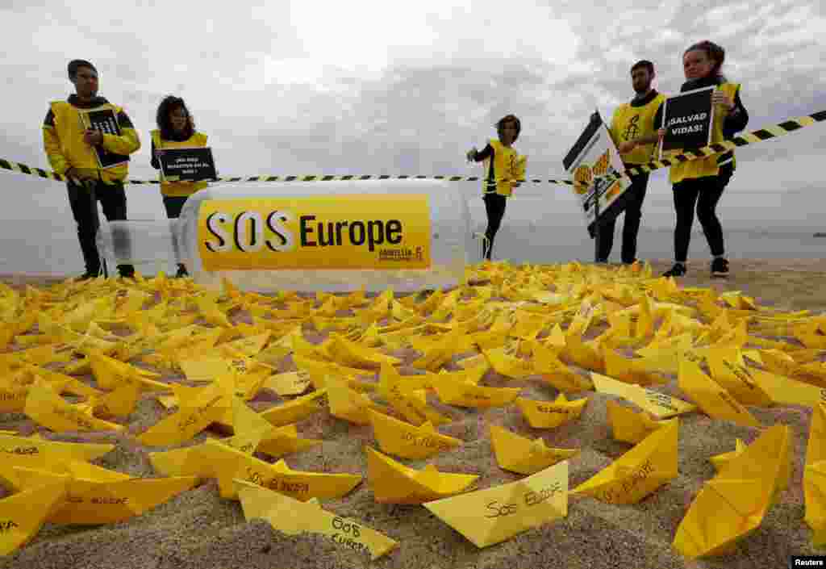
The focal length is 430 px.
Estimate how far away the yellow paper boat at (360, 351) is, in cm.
155.3
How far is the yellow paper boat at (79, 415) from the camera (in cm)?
110.3
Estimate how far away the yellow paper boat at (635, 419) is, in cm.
92.8
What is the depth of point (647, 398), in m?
1.092
